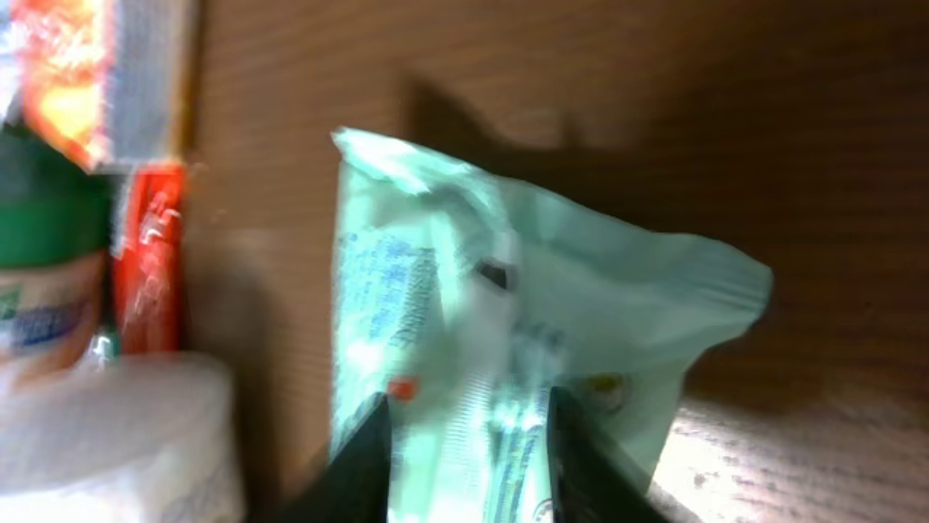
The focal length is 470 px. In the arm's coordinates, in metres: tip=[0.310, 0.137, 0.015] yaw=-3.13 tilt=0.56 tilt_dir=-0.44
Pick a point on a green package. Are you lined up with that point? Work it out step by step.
Green package: pixel (511, 295)
Where the gripper would land: (459, 432)
Gap right in the image ≈ 0.008 m
Gap up in the image ≈ 0.028 m
Image right, in the arm's axes = (cos(yaw), sin(yaw)) = (cos(-3.13), sin(-3.13)) = (-1.000, -0.012)
Image up, in the arm's axes = (-sin(yaw), cos(yaw)) = (0.012, -1.000)
Move = gap right × image right + gap up × image up = 0.008 × (-1.000, -0.012) + 0.028 × (0.012, -1.000) = (-0.008, -0.028) m
Goal = tip + move = (0.310, 0.137) + (-0.008, -0.028) = (0.302, 0.109) m
Length of the move = √((-0.008)² + (-0.028)²) = 0.029 m
Lined up (within 0.02 m)? 0.029 ≥ 0.02, so no
